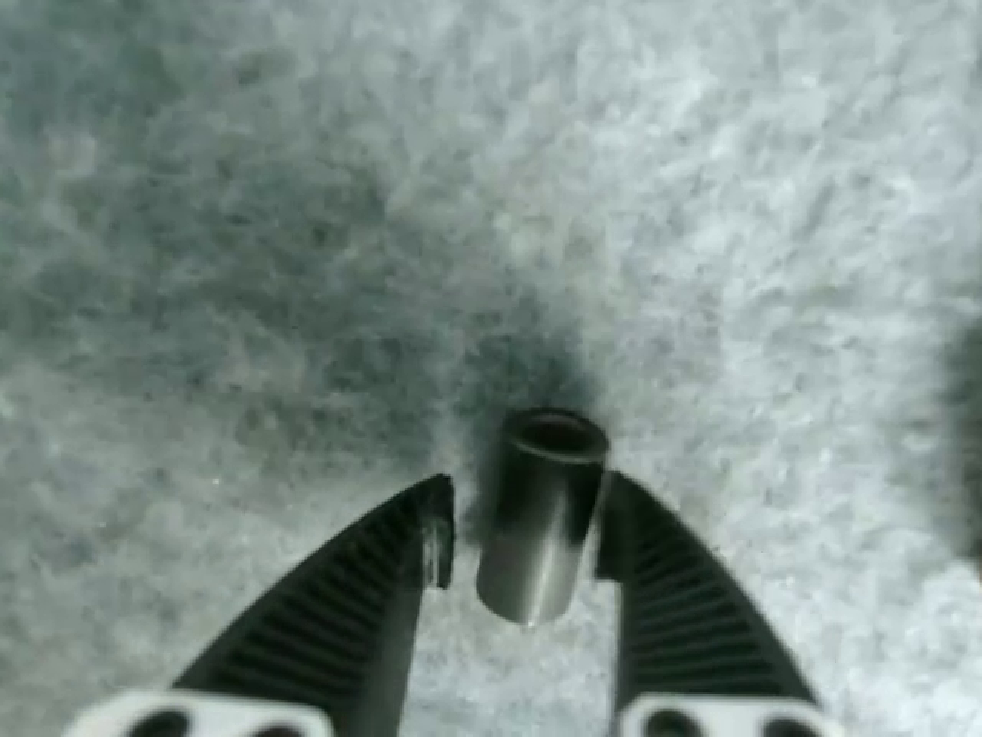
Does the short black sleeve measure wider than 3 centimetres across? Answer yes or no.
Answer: no
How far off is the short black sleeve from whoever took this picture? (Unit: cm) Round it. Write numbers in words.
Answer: eleven centimetres
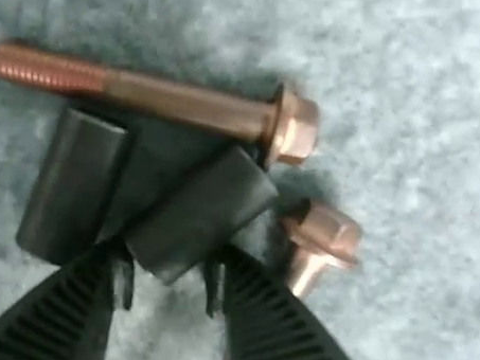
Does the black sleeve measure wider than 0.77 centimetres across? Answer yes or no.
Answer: yes
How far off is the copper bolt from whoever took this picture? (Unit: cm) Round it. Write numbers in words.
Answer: twelve centimetres
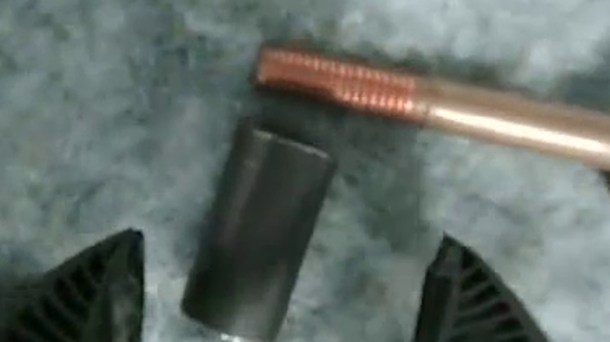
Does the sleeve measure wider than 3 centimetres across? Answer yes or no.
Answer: no
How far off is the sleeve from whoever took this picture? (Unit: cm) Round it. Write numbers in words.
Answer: twelve centimetres
